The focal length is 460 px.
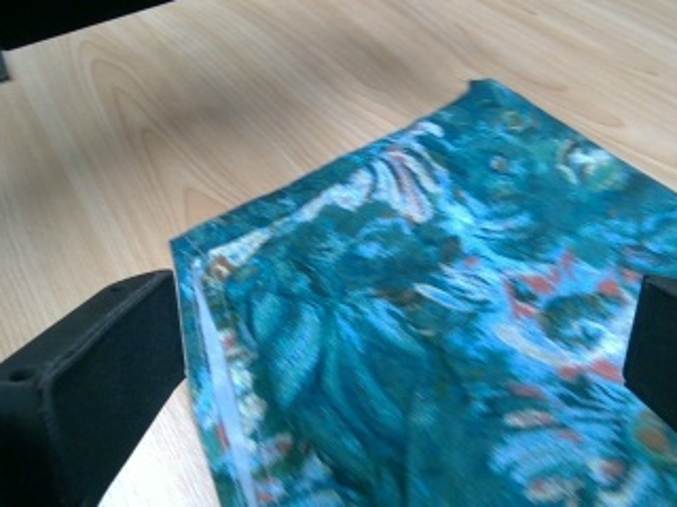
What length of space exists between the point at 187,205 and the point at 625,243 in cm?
20.4

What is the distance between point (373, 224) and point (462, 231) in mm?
41

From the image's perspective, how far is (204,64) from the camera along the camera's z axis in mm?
303

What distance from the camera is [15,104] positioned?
283 mm

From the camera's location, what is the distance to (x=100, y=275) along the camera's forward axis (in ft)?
0.677

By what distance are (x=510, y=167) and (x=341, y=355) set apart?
0.124 m

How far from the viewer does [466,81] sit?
286mm

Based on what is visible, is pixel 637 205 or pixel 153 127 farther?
pixel 153 127

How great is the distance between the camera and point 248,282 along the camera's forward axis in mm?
193

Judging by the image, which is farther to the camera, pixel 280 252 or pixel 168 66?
pixel 168 66

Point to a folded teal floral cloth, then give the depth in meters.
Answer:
(462,307), 0.181 meters

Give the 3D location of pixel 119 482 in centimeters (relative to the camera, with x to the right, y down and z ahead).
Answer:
(-7.3, 7.6, 15.5)

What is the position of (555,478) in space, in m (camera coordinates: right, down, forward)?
(0.069, 0.072, 0.143)

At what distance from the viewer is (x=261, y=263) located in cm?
19.5

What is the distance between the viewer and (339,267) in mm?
193

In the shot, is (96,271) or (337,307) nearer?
(337,307)

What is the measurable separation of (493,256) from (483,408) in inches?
2.57

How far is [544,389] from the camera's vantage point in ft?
0.533
